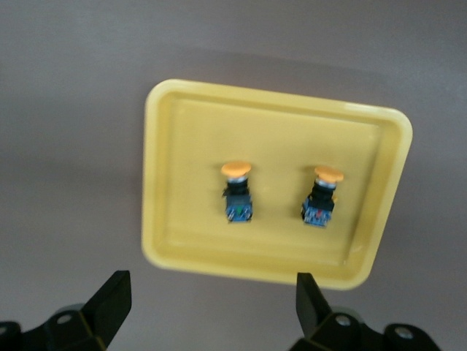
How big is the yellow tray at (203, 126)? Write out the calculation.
Actual span ~ 33.0 cm
Edge pixels: (144, 170), (391, 201)
Apparent span = sqrt((391 - 144)**2 + (201 - 170)**2) = 249 px
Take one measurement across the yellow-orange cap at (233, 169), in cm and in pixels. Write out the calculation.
Actual span ~ 3.7 cm
Edge pixels: (221, 169), (249, 169)
Apparent span = 249 - 221 = 28 px
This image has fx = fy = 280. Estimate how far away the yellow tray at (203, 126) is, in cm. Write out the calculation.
Depth = focal length * actual span / apparent span = 280 * 33.0 / 249 = 37.1 cm
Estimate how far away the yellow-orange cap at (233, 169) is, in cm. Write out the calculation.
Depth = focal length * actual span / apparent span = 280 * 3.7 / 28 = 37.0 cm
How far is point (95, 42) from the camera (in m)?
0.35
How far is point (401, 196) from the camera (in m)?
0.40
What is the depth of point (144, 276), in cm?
45.3
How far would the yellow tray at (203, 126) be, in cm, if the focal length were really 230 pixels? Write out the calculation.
Depth = focal length * actual span / apparent span = 230 * 33.0 / 249 = 30.5 cm
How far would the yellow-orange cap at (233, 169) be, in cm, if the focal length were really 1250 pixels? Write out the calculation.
Depth = focal length * actual span / apparent span = 1250 * 3.7 / 28 = 165.2 cm
